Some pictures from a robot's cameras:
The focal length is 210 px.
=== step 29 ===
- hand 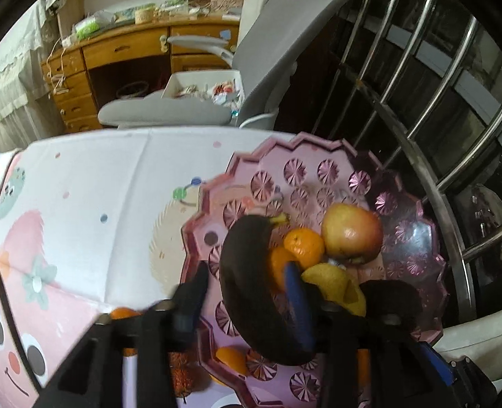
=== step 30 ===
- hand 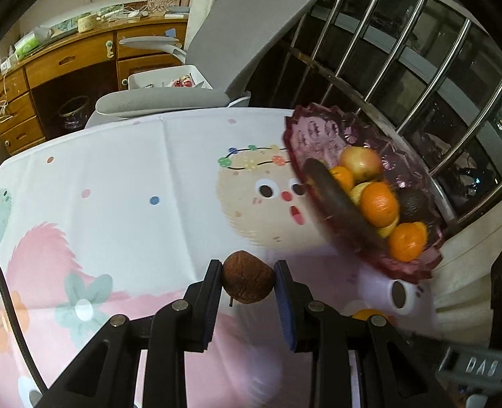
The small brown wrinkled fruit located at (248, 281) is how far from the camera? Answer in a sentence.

I'd say 10.9 cm.

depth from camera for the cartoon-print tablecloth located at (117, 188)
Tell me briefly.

Around 20.3 cm.

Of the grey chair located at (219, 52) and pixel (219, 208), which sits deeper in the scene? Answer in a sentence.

The grey chair located at (219, 52) sits farther back.

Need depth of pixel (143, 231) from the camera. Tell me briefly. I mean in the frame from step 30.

18.6 cm or so.

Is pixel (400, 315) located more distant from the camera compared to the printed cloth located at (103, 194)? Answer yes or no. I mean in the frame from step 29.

no

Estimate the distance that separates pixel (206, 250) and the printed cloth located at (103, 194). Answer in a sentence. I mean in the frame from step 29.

It's about 18.1 cm.

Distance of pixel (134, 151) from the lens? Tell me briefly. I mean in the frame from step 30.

Approximately 23.7 cm.

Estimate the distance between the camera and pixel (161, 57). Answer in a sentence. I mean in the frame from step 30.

Its depth is about 73.7 cm.

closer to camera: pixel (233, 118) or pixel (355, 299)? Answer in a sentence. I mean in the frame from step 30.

I'd say pixel (355, 299).

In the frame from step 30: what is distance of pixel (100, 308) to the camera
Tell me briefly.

13.4 cm.

